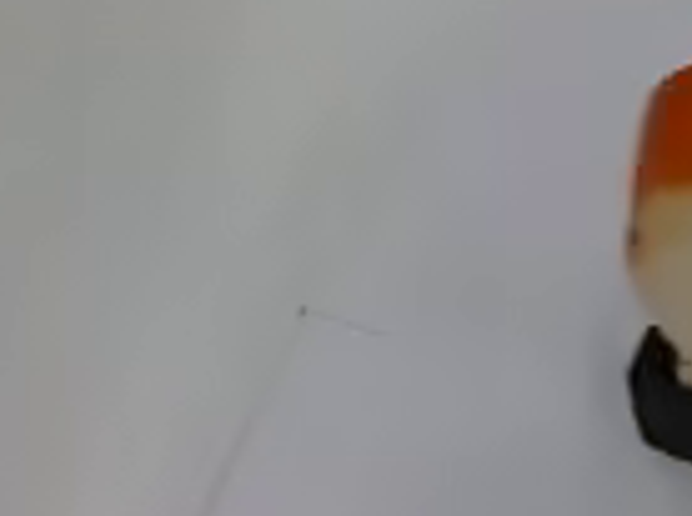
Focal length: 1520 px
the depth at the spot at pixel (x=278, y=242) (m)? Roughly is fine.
Close to 0.52 m.

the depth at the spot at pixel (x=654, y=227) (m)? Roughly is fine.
Close to 0.26 m.

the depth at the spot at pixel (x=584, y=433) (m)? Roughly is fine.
Close to 0.34 m.

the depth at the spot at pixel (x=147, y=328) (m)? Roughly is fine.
Close to 0.51 m.

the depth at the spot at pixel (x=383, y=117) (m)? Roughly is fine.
Close to 0.54 m.

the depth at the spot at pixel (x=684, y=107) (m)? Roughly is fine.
Close to 0.25 m.

